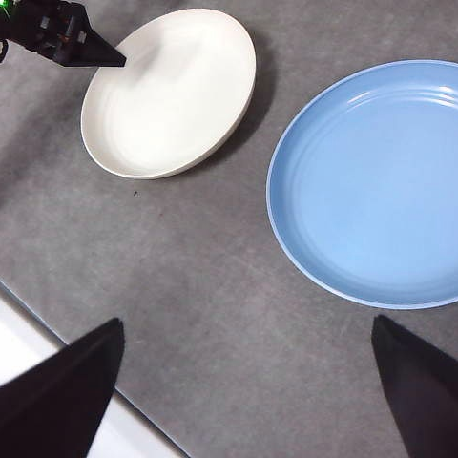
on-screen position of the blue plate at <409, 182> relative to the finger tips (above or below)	Above.
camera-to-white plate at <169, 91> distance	0.46 m.
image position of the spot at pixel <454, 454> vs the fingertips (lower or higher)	Lower.
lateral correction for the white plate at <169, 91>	Left.
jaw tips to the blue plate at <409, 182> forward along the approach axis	0.22 m.
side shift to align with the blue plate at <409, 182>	Right by 0.12 m.
